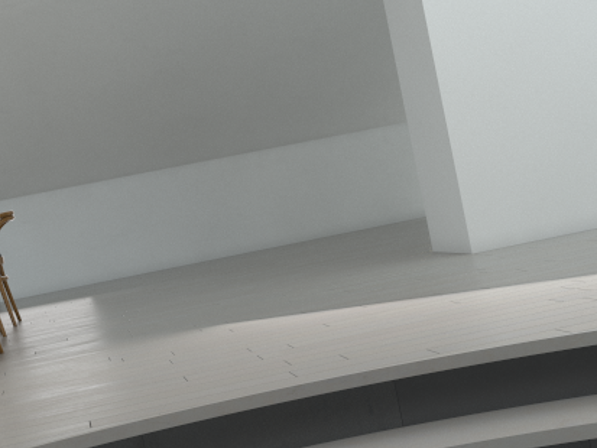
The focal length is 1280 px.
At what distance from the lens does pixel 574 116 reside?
23.2 feet

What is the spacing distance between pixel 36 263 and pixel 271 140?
7.96 feet

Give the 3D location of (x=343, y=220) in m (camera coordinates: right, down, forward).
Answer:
(0.41, -0.04, 12.05)

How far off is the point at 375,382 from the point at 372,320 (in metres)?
1.18

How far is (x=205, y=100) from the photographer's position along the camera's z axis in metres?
11.1

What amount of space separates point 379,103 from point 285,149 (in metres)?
0.96

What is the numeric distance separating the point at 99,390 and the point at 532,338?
145cm

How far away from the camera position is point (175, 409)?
3561 millimetres

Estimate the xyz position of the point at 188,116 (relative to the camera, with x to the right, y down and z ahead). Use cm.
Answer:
(-97, -95, 1124)

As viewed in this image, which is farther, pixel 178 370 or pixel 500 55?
pixel 500 55

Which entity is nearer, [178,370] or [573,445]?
[573,445]

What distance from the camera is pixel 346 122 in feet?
39.1

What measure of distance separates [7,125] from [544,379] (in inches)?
307

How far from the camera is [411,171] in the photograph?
12.2m

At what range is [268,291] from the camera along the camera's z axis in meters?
7.03

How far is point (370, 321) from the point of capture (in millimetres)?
4772

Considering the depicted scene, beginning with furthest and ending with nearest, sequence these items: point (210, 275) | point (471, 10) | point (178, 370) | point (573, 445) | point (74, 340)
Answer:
point (210, 275) > point (471, 10) > point (74, 340) > point (178, 370) > point (573, 445)

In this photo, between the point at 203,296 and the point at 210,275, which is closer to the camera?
the point at 203,296

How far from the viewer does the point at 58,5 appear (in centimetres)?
975

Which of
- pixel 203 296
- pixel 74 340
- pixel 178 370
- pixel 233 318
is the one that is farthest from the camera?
pixel 203 296

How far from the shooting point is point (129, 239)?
11.7m

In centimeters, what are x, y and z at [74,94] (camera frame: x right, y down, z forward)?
(-188, -109, 1061)

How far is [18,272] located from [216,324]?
6133 mm
